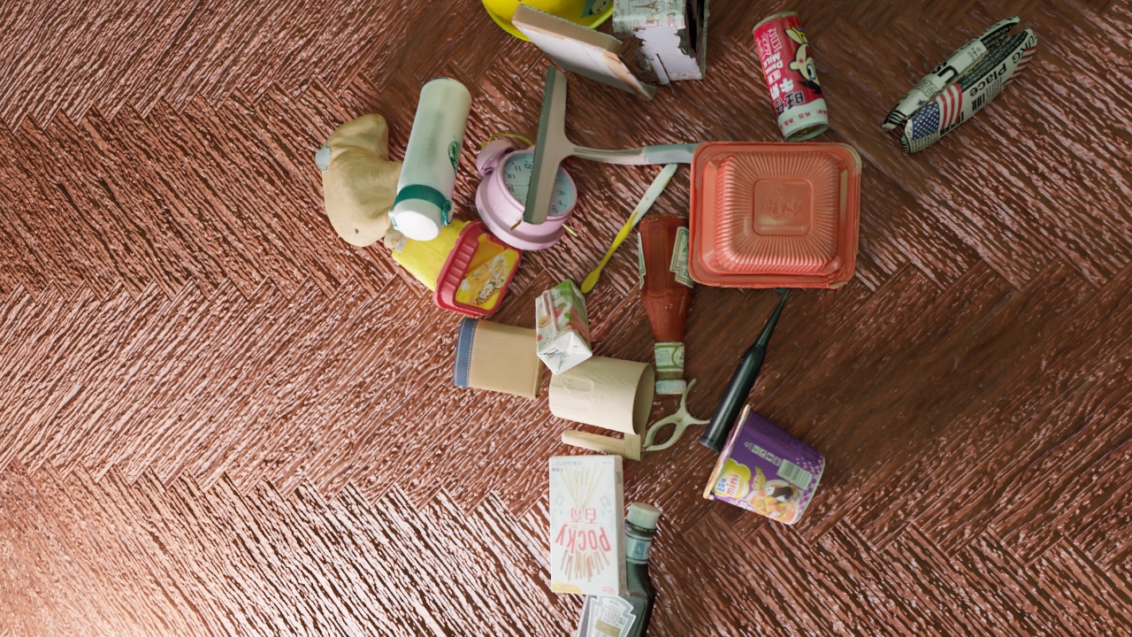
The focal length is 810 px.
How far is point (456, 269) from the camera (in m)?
0.953
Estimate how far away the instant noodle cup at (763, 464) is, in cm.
87.6
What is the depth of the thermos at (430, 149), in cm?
98.4
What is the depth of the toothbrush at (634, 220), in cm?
98.1
